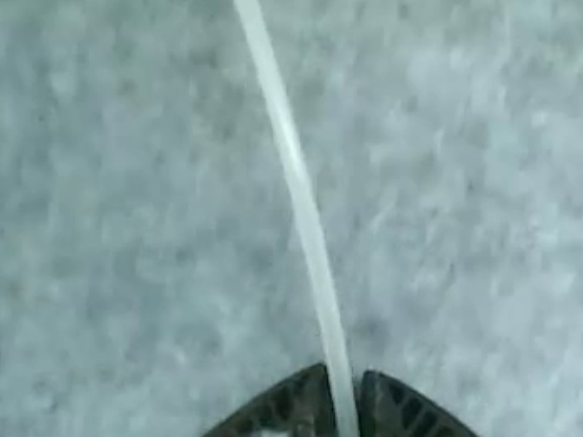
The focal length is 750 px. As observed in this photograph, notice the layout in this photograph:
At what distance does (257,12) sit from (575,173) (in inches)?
2.22

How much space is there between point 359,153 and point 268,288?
0.085ft

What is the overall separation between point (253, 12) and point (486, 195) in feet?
0.152

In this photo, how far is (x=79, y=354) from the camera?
4.81 inches

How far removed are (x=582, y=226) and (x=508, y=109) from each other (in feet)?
0.074

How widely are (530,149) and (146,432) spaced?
0.076 metres

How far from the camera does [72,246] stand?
122mm

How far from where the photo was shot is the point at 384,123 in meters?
0.120

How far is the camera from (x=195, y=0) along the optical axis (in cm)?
12.2

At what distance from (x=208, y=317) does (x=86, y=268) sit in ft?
0.065

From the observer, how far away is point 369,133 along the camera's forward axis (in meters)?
0.120

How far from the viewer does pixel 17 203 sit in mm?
123

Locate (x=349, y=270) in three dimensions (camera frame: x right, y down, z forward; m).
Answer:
(0.009, 0.008, 0.120)

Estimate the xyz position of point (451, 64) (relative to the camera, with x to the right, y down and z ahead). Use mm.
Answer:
(25, -25, 119)

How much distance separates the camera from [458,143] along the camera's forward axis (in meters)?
0.119

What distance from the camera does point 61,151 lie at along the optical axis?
0.123 metres

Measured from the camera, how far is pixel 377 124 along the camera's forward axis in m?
0.120

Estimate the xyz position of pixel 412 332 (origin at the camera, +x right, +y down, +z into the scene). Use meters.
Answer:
(0.019, 0.018, 0.120)
